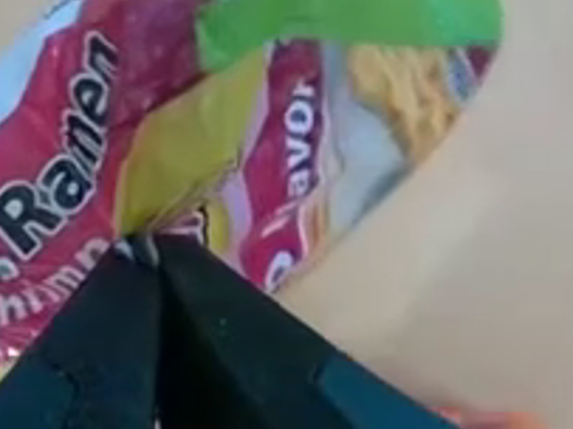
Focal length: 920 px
In camera coordinates, the surface at (568, 57) has a depth of 311 mm.
The surface at (26, 111) has a depth from the camera of 120 mm.
The segment joining the surface at (77, 145) and the surface at (26, 111) has a length of 9 mm.
The distance between the lens and the surface at (77, 145) is 118 mm.
In this image, the depth of the surface at (252, 405) is roughly 70 mm.
Looking through the camera, the surface at (362, 246) is about 309 mm away.
The estimated depth of the surface at (549, 354) from the camera is 331 mm.
